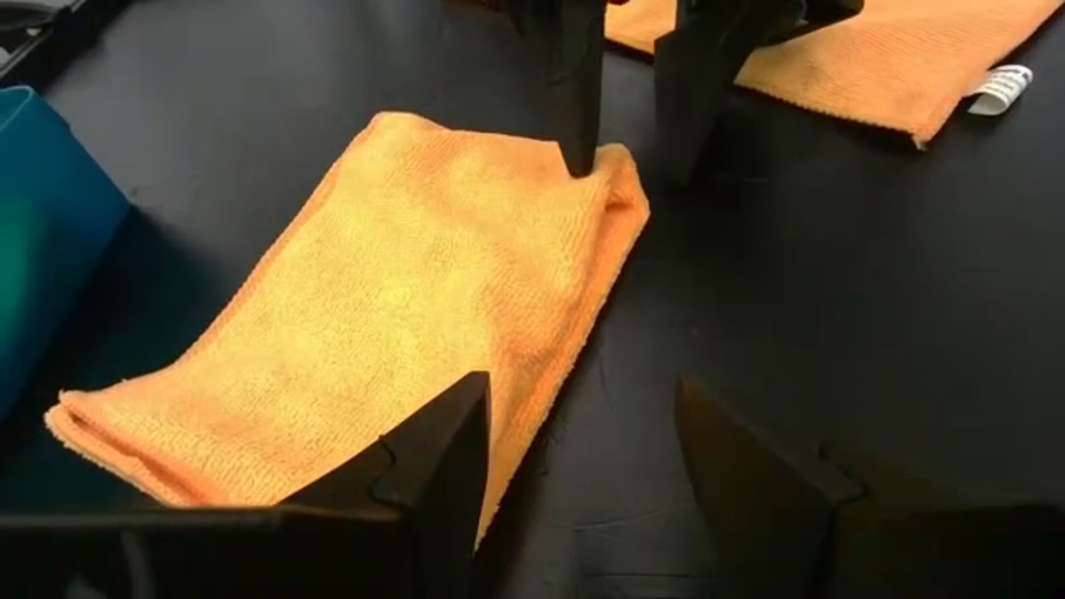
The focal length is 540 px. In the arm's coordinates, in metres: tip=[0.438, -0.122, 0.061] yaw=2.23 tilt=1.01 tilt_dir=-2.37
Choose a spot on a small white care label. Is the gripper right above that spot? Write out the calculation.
Small white care label: at (1007, 82)
Where the gripper would land: (610, 502)
Offset right in the image ≈ 0.167 m
Offset up in the image ≈ 0.142 m
Image right, in the arm's axes = (cos(yaw), sin(yaw)) = (cos(2.23), sin(2.23)) = (-0.612, 0.790)
Image up, in the arm's axes = (-sin(yaw), cos(yaw)) = (-0.790, -0.612)
Move = offset right · image right + offset up · image up = 0.167 · (-0.612, 0.790) + 0.142 · (-0.790, -0.612) = (-0.214, 0.045) m
New position = tip + move = (0.438, -0.122) + (-0.214, 0.045) = (0.224, -0.077) m
Distance to move = √((-0.214)² + 0.045²) = 0.219 m
Lined up (within 0.02 m)? 0.219 ≥ 0.02, so no
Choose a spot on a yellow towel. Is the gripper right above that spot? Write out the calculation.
Yellow towel: at (435, 275)
Where the gripper would land: (610, 502)
Offset right in the image ≈ -0.058 m
Offset up in the image ≈ 0.083 m
Image right, in the arm's axes = (cos(yaw), sin(yaw)) = (cos(2.23), sin(2.23)) = (-0.612, 0.790)
Image up, in the arm's axes = (-sin(yaw), cos(yaw)) = (-0.790, -0.612)
Move = offset right · image right + offset up · image up = -0.058 · (-0.612, 0.790) + 0.083 · (-0.790, -0.612) = (-0.030, -0.097) m
New position = tip + move = (0.438, -0.122) + (-0.030, -0.097) = (0.408, -0.219) m
Distance to move = √((-0.030)² + (-0.097)²) = 0.102 m
Lined up (within 0.02 m)? 0.102 ≥ 0.02, so no
